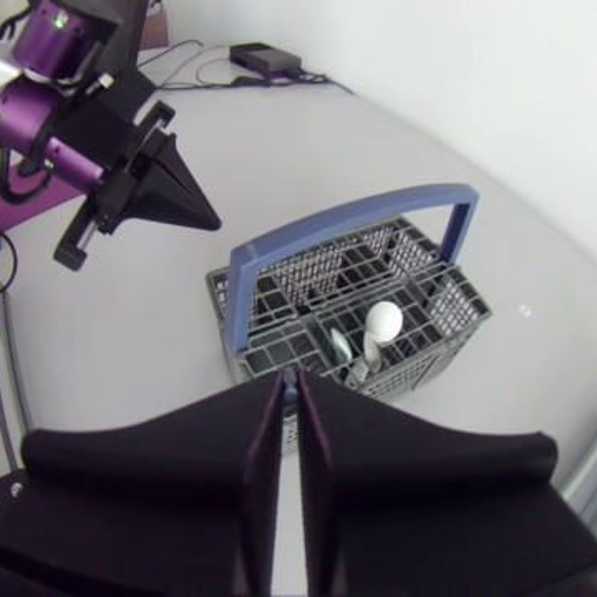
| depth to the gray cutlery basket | 0.247 m |
